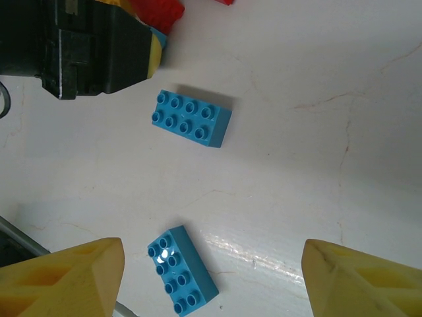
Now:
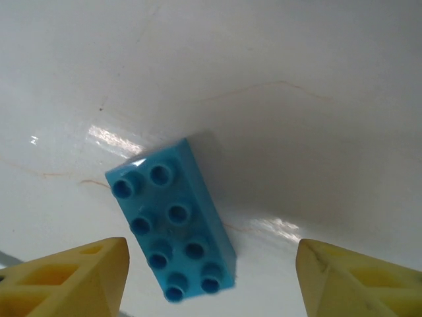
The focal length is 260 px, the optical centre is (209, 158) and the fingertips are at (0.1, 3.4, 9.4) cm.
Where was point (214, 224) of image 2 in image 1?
[194, 266]
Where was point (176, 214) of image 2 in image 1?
[171, 261]
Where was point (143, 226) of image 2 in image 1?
[161, 270]
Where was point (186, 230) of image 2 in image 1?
[176, 269]
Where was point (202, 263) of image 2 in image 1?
[188, 289]
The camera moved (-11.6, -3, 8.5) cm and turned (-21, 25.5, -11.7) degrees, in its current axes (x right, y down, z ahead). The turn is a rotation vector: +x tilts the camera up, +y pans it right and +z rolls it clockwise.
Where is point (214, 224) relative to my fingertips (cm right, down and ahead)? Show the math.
In image 1: (194, 266)
Lens distortion: small
With the camera's turn undone = (194, 266) rotated by (21, -25.5, 11.7) degrees = (58, 154)
Disparity in x = 58 − 214 = -156 px
Pixels from centre = 58 − 209 = -151 px
Depth = (focal length × move right − pixels from centre × move ahead) / disparity = (260 × (-11.6) − (-151) × 8.5) / (-156) = (-3016 − (-1283.5)) / (-156) = -1732.5 / (-156) = 11.1 cm
Right of the camera = (x − centre x) × depth / focal length = (214 − 209) × 11.1 / 260 = 0.2 cm
Down from the camera = (y − centre y) × depth / focal length = (224 − 158) × 11.1 / 260 = 2.8 cm
From the fingertips = (right, down, depth) − fingertips = (0.2, 2.8, 11.1) − (0.1, 3.4, 9.4) = (0.1, -0.6, 1.7) cm
Between the fingers? no
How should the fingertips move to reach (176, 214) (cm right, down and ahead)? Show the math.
In image 1: (171, 261)
Lens distortion: small
With the camera's turn undone = (171, 261) rotated by (21, -25.5, 11.7) degrees = (29, 146)
Disparity in x = 29 − 176 = -147 px
Pixels from centre = 29 − 209 = -180 px
Depth = (focal length × move right − pixels from centre × move ahead) / disparity = (260 × (-11.6) − (-180) × 8.5) / (-147) = (-3016 − (-1530)) / (-147) = -1486 / (-147) = 10.1 cm
Right of the camera = (x − centre x) × depth / focal length = (176 − 209) × 10.1 / 260 = -1.3 cm
Down from the camera = (y − centre y) × depth / focal length = (214 − 158) × 10.1 / 260 = 2.2 cm
From the fingertips = (right, down, depth) − fingertips = (-1.3, 2.2, 10.1) − (0.1, 3.4, 9.4) = (-1.4, -1.2, 0.7) cm
Between the fingers? maybe
